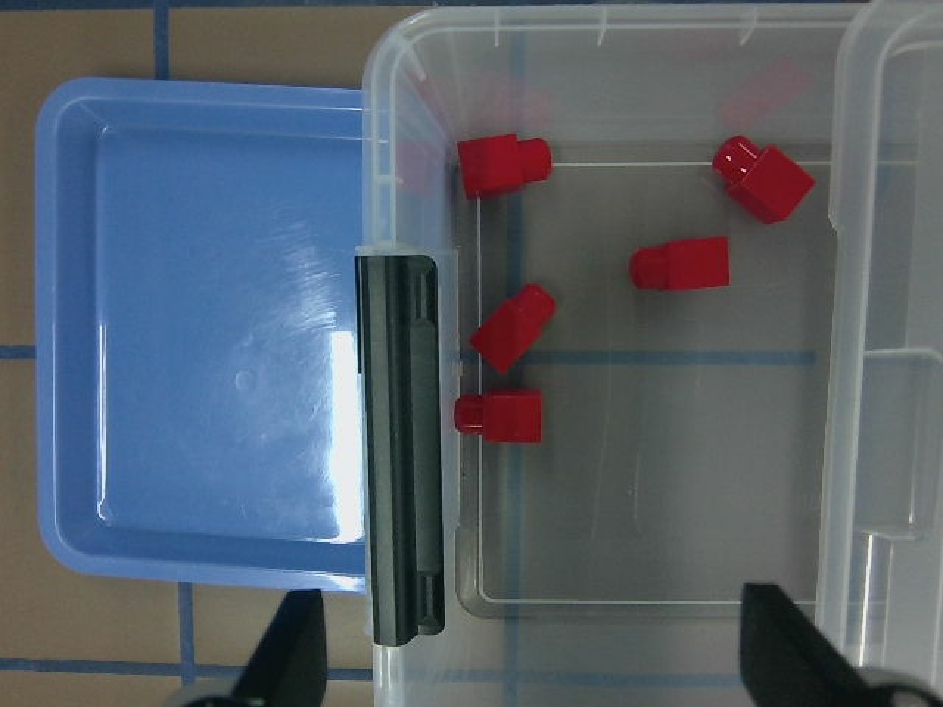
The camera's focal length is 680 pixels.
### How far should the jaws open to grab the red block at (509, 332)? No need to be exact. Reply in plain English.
Just about 30mm.

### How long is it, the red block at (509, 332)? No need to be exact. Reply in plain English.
That's around 57mm.

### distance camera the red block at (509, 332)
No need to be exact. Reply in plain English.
Estimated at 427mm.

